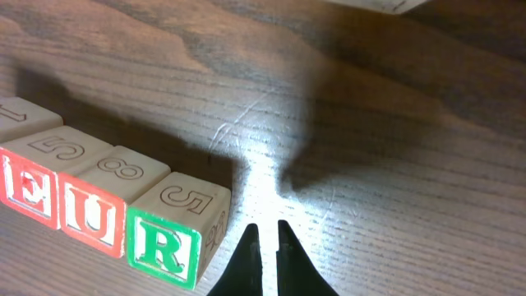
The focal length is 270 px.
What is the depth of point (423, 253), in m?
0.104
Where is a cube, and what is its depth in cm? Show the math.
Position in the image: (177, 215)
Opposite edges: (155, 276), (194, 177)
Span in the image = √((194 − 155)² + (276 − 177)²) = 106 px
Actual span ≈ 4.1 cm
Distance = focal length × actual span ÷ span in the image = 270 × 4.1 ÷ 106 = 10.4 cm
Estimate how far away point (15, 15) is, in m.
0.115
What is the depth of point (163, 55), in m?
0.104
